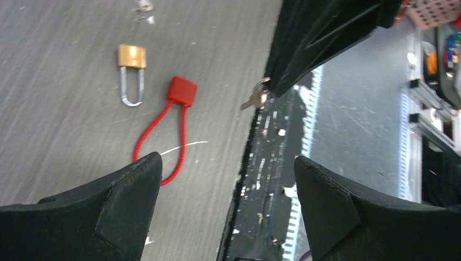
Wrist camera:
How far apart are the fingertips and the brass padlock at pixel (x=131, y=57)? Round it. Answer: roughly 20 cm
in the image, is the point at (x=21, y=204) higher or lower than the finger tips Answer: lower
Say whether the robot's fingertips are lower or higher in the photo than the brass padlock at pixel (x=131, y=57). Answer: lower
